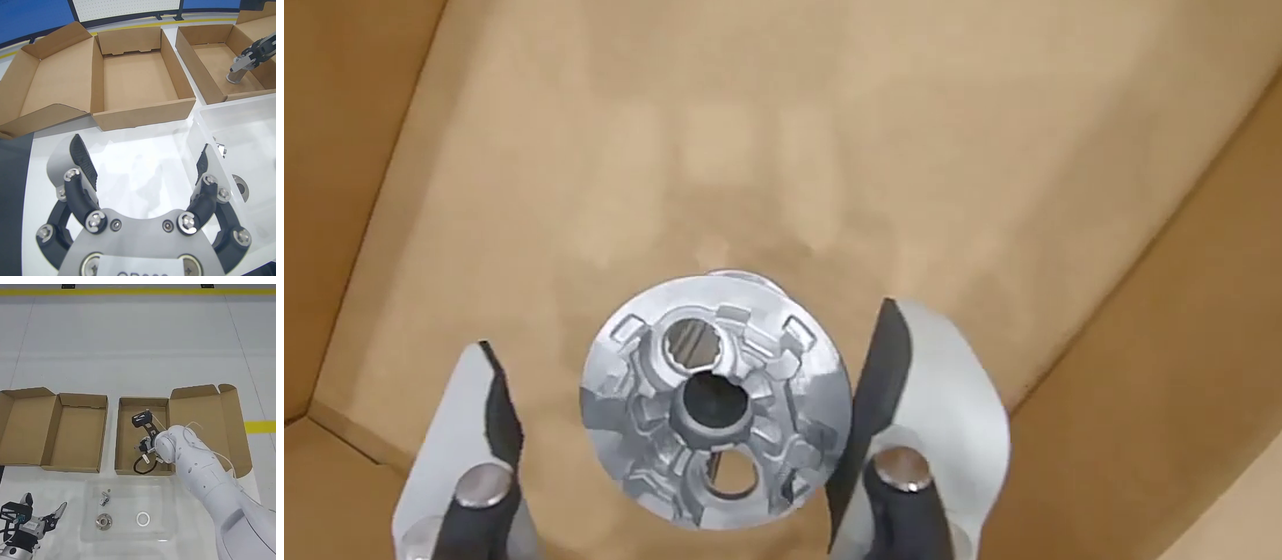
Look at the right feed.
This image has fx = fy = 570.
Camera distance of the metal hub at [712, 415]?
11.7 centimetres
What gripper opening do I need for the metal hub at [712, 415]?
5.3 centimetres
